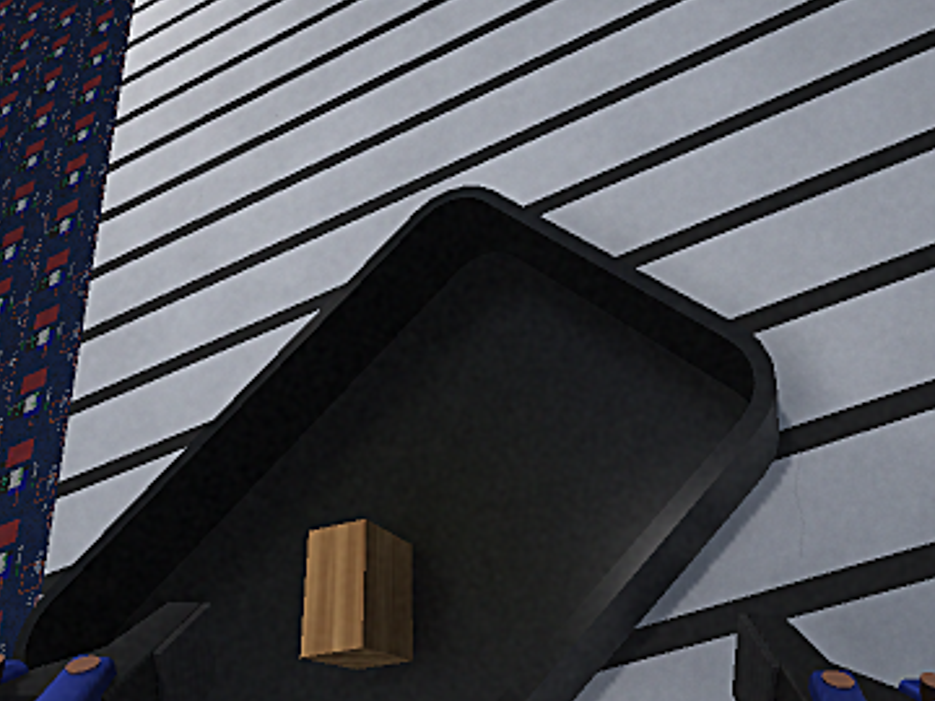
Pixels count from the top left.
The lateral move that lines the hand up with the tray at column 461, row 450 is 1.6 cm left.
Using the gripper's own axes, the move from the fingertips to the surface at column 889, row 24 is 16.3 cm right, 17.9 cm up and 19.5 cm forward.
In the left-right direction, the surface at column 889, row 486 is displaced from the claw by 12.3 cm right.
